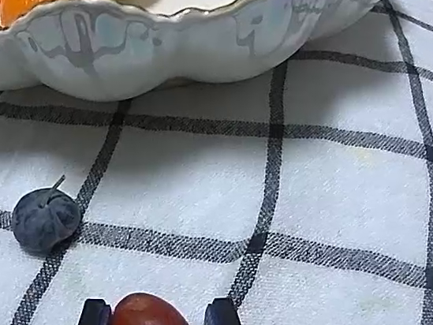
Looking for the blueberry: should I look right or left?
left
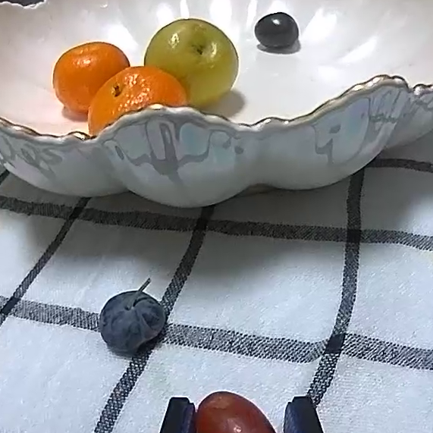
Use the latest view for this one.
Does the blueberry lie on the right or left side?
left
